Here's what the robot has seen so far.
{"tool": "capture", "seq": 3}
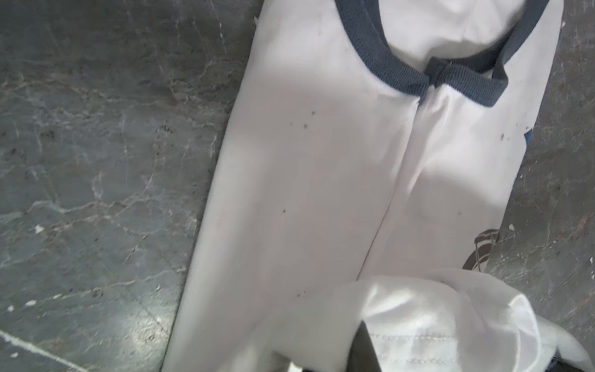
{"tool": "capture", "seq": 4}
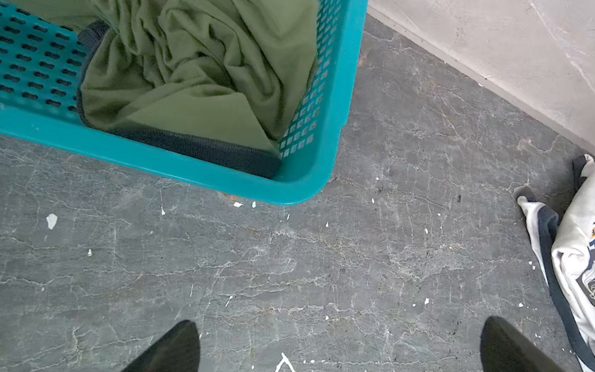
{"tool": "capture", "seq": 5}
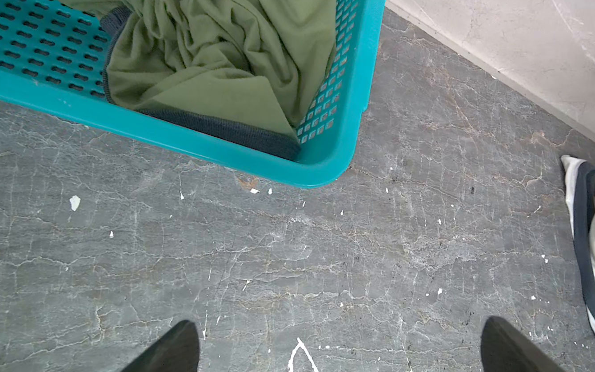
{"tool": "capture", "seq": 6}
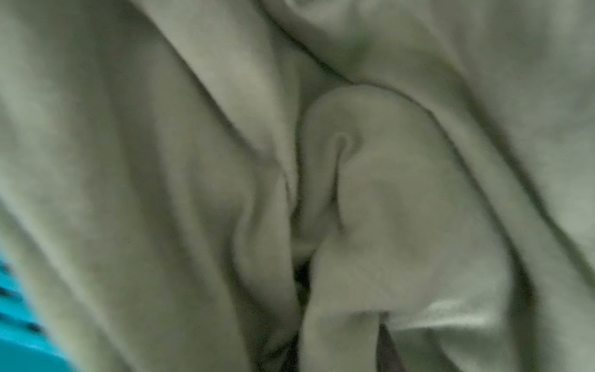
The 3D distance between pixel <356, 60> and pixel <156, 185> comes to 0.06 m.
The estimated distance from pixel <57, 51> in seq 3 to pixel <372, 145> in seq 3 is 0.17 m.
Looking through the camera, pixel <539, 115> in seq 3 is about 0.24 m away.
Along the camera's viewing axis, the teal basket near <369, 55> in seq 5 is 0.22 m out.
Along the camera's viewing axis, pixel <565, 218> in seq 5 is 0.36 m out.
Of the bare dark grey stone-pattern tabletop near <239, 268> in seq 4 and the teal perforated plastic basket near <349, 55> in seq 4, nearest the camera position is the teal perforated plastic basket.
